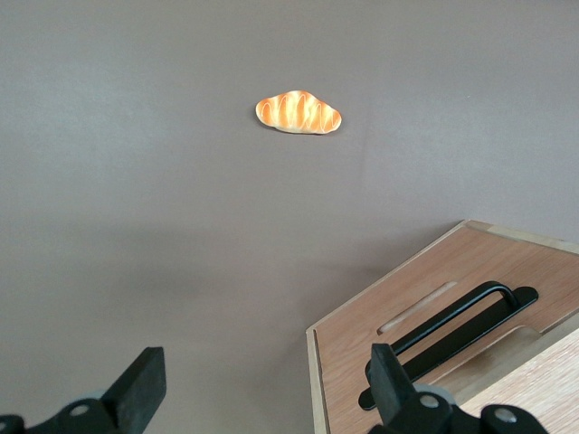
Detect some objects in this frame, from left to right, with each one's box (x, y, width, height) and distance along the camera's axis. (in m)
1. bread loaf: [256, 90, 85, 45]; 0.532 m
2. wooden box: [307, 221, 272, 213]; 0.292 m

